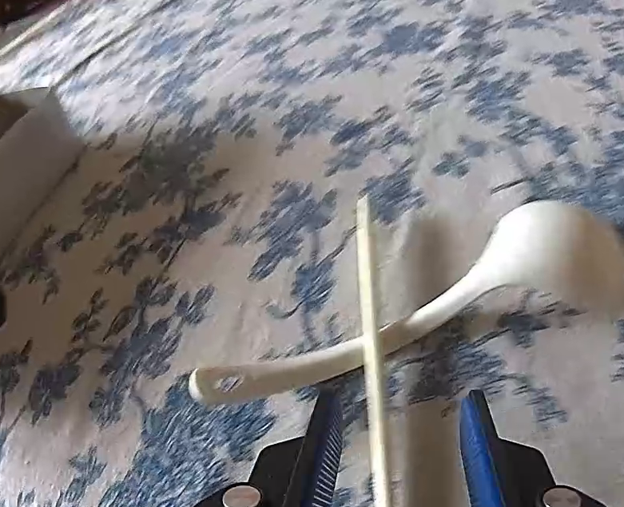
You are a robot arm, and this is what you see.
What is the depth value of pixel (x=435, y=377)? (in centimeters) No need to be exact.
Roughly 16 cm from the viewpoint.

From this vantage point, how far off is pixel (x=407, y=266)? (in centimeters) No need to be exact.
Maybe 19 cm.

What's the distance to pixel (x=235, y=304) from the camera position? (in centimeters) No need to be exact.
It's roughly 20 cm from the lens.

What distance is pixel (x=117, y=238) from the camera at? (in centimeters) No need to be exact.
Looks like 24 cm.

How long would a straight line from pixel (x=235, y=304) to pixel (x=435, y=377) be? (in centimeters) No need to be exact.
9 cm

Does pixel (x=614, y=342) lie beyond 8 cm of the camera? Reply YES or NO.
YES

